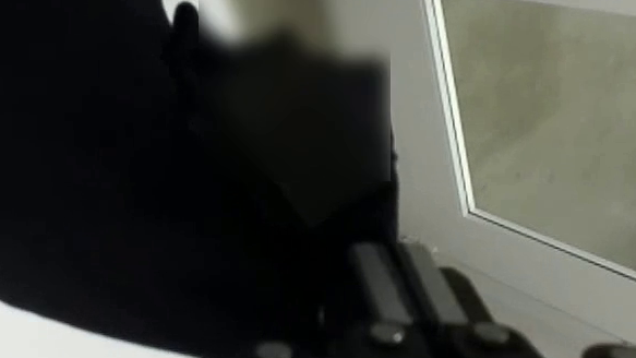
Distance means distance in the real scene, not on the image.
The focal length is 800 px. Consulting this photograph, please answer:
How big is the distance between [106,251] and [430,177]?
1697mm

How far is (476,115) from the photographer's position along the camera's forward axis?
6.210 ft

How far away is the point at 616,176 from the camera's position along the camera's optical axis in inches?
90.06

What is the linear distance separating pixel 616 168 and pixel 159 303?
2.259 metres

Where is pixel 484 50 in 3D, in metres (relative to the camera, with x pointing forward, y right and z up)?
(1.850, 0.369, 0.285)

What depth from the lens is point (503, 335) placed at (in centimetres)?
13.1

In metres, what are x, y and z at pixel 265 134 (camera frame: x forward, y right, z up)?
(0.180, -0.012, 0.010)

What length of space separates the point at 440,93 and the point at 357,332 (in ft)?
5.070

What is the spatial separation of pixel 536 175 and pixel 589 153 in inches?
8.03

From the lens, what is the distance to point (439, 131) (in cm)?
172.4

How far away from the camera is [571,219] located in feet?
7.292

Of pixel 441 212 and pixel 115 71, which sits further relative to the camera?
pixel 441 212

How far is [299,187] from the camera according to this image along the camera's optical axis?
0.579 feet

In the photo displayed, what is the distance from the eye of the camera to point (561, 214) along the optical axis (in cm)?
219.4

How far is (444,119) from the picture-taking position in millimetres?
1683

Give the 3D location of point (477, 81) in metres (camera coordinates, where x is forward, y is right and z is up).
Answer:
(1.864, 0.355, 0.219)

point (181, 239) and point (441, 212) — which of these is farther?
point (441, 212)

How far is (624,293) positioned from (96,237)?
1.681 metres

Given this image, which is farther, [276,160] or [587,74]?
[587,74]

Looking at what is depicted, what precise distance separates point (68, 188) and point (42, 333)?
2.191 ft

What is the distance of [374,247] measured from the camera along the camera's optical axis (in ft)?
0.547
